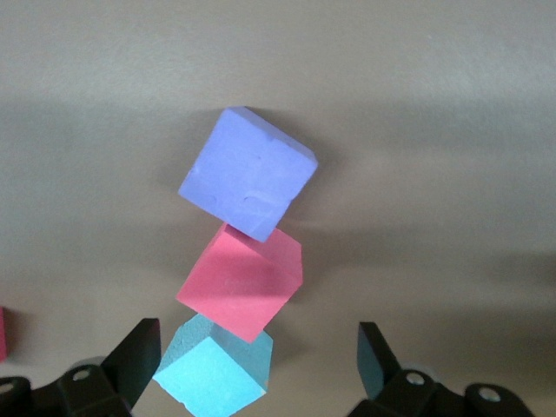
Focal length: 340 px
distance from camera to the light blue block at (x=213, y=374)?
I'd estimate 23.7 cm.
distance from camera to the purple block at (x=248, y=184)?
I'd estimate 19.5 cm.
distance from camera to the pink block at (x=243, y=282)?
I'd estimate 21.2 cm.
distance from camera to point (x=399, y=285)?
I'd estimate 27.3 cm.
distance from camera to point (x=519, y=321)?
I'd estimate 27.7 cm.
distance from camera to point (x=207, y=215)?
I'd estimate 26.3 cm.
